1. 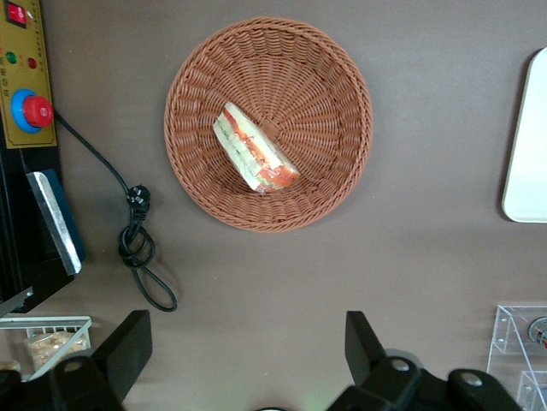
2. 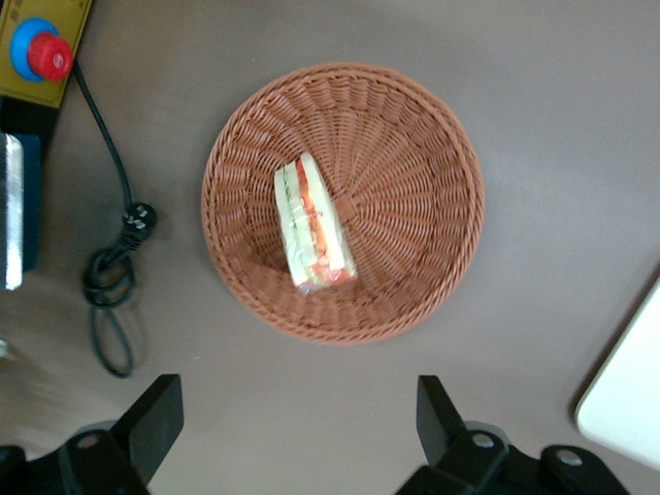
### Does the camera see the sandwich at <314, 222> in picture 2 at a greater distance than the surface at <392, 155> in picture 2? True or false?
false

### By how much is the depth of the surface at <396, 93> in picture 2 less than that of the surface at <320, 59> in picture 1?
6.2cm

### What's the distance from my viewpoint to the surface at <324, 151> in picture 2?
44.7cm

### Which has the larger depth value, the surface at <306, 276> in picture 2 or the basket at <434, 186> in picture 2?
the basket at <434, 186> in picture 2

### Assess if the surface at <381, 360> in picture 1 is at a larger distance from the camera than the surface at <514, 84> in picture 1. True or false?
false

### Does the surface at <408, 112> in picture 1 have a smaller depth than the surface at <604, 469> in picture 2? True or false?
false

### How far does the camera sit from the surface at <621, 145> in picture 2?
44.9cm

